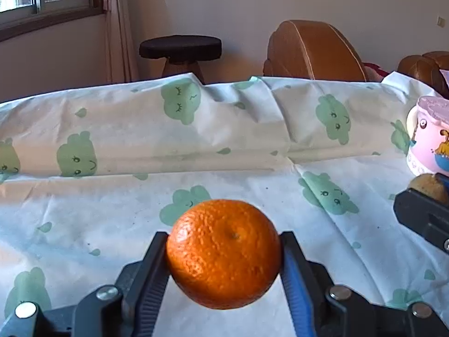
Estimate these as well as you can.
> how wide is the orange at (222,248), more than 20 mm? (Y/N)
Y
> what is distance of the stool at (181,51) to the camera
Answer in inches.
69.9 in
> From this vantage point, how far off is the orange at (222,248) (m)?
0.095 m
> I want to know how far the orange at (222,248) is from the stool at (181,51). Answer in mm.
1882 mm
